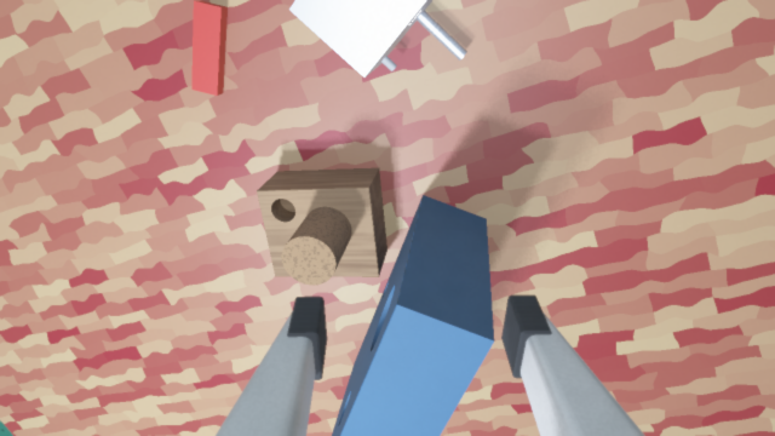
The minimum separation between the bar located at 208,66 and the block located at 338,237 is 80 mm.
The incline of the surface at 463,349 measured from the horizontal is 0°.
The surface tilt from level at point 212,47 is 1°.
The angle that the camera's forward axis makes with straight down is 27°.
